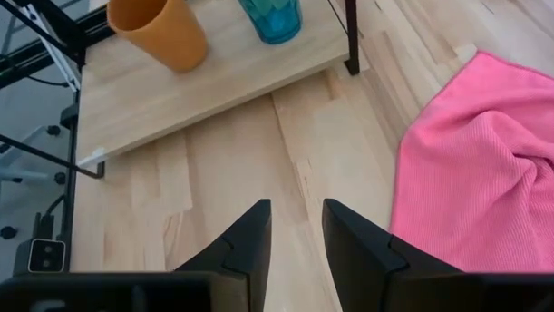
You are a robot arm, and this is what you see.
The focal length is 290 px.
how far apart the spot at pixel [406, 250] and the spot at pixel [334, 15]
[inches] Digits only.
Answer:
14.8
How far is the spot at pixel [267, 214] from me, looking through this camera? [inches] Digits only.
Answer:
3.6
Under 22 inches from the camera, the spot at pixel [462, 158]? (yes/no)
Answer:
yes
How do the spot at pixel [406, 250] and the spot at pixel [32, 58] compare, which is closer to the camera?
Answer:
spot at pixel [406, 250]
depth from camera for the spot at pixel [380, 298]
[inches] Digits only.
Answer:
2.5
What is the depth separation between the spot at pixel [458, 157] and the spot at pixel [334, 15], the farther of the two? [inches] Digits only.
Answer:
3.6
